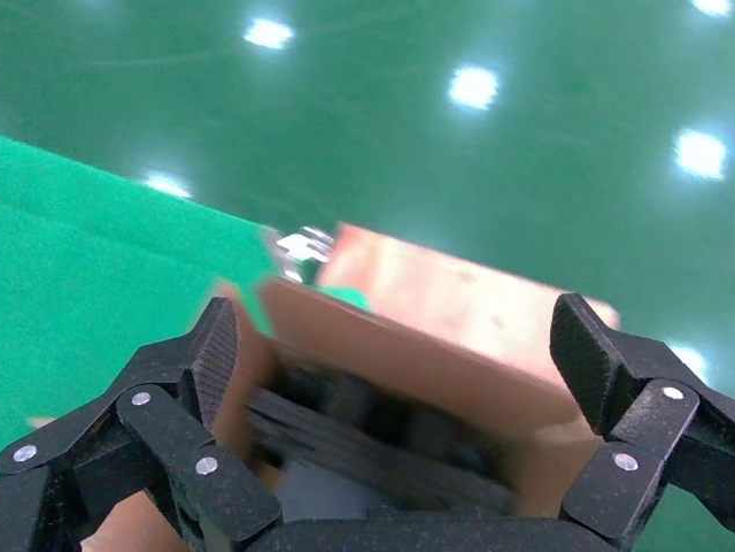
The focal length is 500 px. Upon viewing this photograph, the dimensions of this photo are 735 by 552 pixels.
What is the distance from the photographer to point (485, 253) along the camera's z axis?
0.55 m

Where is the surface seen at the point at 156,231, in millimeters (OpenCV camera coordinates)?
(-233, -49, 550)

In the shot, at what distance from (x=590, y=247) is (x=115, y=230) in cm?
52.4

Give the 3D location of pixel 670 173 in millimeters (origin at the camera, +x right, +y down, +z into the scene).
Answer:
(352, -120, 583)

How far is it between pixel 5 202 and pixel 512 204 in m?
0.58

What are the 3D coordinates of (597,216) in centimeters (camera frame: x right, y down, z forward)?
(25.8, -6.6, 56.3)

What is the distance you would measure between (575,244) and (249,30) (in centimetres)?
48.3

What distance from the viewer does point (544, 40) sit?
2.117 feet

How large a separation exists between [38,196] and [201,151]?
18.9 centimetres

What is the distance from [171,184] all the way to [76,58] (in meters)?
0.23

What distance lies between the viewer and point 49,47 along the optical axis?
0.64m

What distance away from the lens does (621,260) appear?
0.55 meters

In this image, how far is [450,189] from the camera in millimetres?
572

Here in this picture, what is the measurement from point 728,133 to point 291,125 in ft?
1.72

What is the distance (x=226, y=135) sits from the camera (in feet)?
1.94

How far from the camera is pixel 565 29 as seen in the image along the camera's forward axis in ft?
2.14

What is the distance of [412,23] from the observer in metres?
0.65

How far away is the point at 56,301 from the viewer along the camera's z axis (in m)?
0.52
